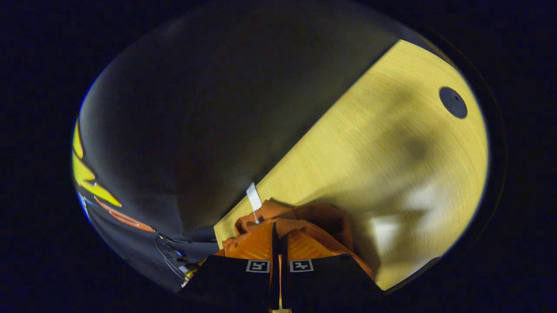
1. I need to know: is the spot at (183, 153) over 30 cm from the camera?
no
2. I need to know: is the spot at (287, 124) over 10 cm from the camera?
yes
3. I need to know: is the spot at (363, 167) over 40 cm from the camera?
no
